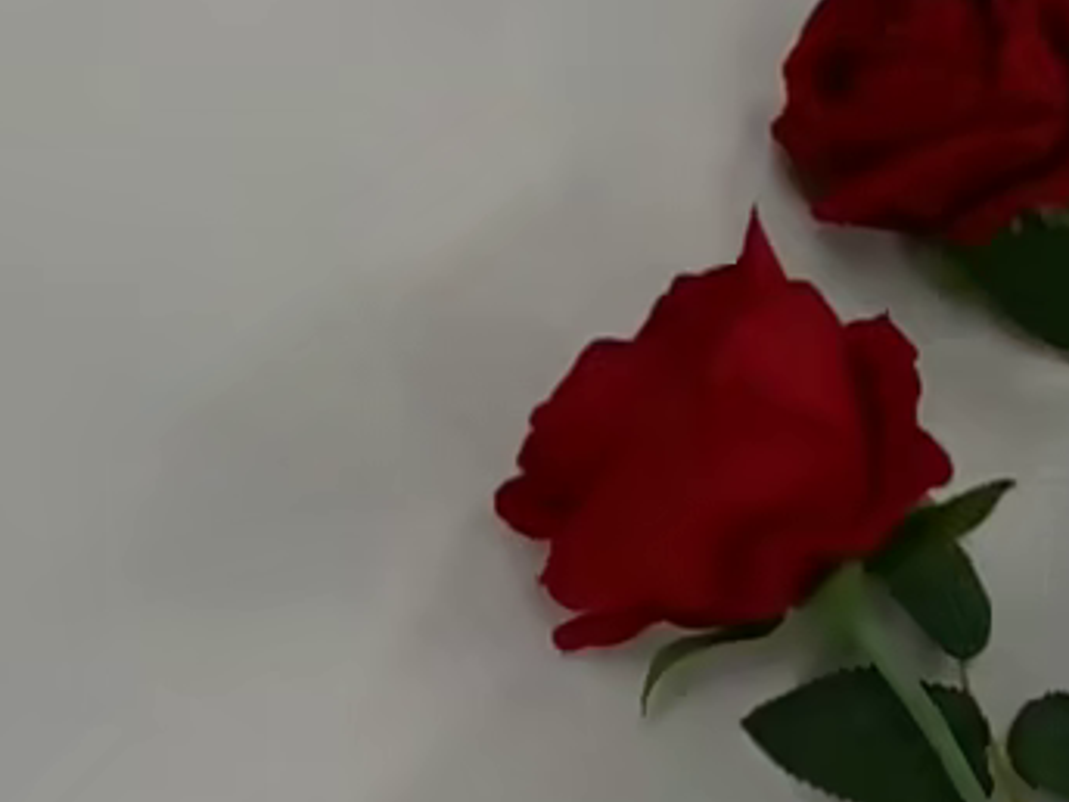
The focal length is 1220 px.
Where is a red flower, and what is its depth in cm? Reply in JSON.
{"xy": [741, 439], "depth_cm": 20.7}
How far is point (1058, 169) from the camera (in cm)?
28.6
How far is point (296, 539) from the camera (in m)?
0.239
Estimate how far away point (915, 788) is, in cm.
26.6
